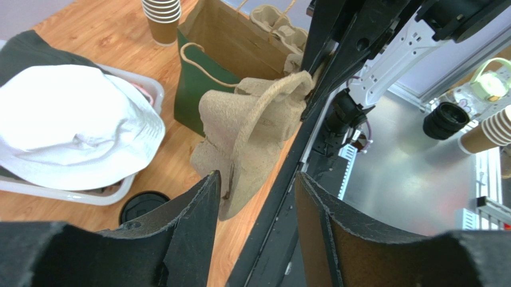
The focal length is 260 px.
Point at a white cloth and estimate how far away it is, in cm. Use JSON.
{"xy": [82, 126], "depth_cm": 36.7}
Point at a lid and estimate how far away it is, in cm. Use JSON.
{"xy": [490, 89], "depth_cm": 70.7}
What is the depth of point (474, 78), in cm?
72.2
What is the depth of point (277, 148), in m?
0.221
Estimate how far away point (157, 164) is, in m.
0.562
